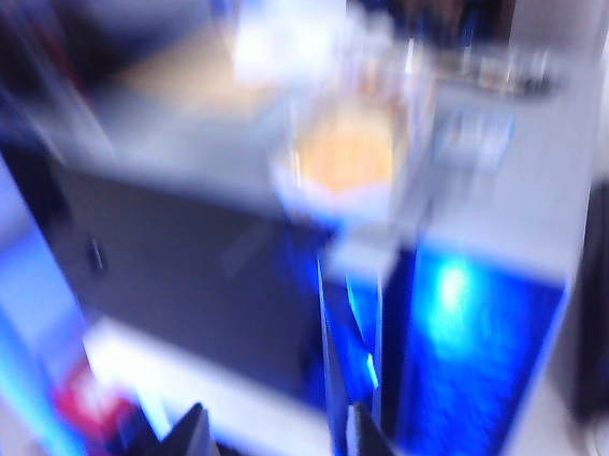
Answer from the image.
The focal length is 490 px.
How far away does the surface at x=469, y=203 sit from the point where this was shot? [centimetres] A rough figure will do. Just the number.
28
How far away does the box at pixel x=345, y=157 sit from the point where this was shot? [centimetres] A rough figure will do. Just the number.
26
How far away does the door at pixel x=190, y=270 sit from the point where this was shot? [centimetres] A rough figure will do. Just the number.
40
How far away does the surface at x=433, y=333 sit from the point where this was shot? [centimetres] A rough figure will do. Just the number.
30
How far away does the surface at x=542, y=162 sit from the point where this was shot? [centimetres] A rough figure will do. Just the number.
31
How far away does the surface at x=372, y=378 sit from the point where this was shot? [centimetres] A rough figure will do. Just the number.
31
